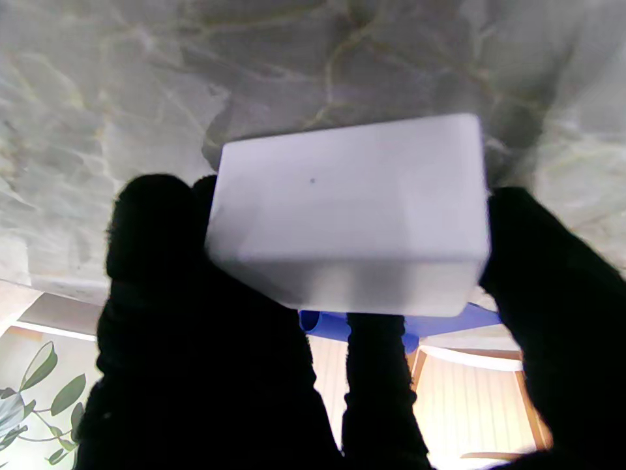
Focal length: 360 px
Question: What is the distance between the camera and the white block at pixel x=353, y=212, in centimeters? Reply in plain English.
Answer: Looking through the camera, the white block at pixel x=353, y=212 is about 6.5 centimeters away.

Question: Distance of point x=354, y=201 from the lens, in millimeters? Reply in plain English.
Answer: The distance from the camera to point x=354, y=201 is 65 millimeters.

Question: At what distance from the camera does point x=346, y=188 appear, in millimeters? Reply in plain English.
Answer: Point x=346, y=188 sits 66 millimeters from the camera.

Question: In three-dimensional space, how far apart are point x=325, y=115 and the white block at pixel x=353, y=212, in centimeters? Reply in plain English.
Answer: The segment joining point x=325, y=115 and the white block at pixel x=353, y=212 has a length of 2.2 centimeters.

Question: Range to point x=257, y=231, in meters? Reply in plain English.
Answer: From the viewpoint of this photo, point x=257, y=231 is 0.071 meters away.

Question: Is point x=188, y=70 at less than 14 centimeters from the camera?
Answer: yes

